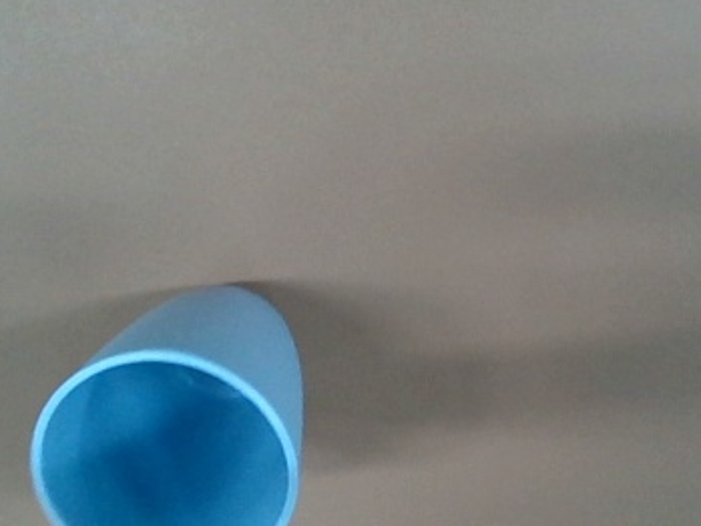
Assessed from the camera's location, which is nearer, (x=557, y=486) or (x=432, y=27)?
(x=432, y=27)

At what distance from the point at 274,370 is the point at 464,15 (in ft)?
0.48

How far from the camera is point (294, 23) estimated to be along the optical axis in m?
0.29

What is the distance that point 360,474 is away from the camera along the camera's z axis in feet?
1.13

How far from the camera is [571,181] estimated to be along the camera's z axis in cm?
30.4

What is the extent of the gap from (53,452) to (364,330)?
13.4 cm

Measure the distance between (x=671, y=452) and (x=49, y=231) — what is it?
0.923ft

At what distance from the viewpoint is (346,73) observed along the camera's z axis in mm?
296

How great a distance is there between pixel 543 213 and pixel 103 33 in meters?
0.18

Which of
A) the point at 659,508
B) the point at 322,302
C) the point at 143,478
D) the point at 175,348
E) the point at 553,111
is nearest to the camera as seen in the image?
the point at 175,348

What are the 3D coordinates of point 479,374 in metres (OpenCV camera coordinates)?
(0.055, 0.048, 0.328)

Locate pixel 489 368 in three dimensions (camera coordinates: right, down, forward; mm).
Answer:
(59, 45, 327)

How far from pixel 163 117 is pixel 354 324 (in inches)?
4.35

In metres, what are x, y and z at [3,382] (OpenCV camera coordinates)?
(-0.150, 0.052, 0.336)

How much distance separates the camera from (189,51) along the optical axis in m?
0.30

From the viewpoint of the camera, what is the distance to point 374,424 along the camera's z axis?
33.6 cm

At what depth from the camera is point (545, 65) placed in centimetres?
29.3

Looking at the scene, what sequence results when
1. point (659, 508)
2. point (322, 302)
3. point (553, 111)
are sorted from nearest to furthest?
point (553, 111), point (322, 302), point (659, 508)

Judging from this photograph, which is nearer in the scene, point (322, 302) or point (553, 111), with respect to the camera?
point (553, 111)

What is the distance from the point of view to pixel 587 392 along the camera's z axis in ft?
1.08

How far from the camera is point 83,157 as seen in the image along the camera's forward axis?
12.13 inches

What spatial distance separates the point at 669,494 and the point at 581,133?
0.559 ft

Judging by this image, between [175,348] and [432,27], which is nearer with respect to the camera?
[175,348]
